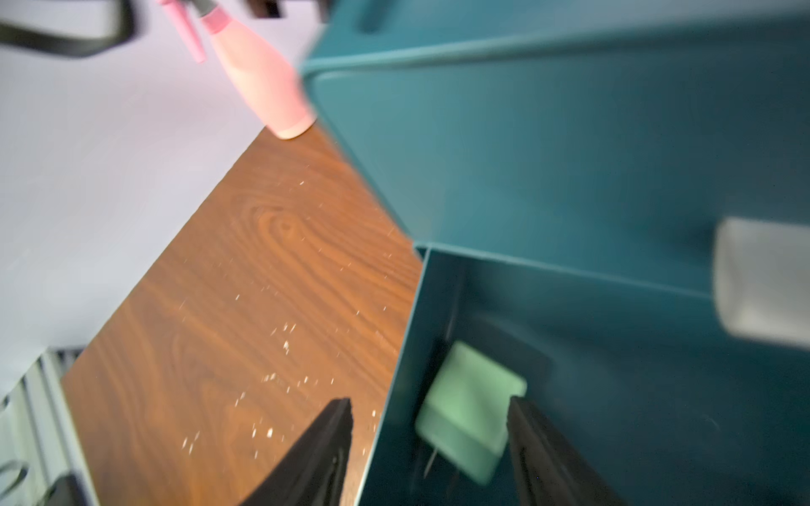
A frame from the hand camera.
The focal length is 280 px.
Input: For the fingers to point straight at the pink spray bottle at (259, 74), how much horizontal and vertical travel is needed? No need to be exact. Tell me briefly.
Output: 21 centimetres left and 12 centimetres up.
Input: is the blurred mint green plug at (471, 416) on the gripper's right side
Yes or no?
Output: yes
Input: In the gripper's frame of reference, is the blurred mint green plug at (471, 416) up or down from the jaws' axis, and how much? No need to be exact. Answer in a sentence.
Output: Move 3 centimetres down.
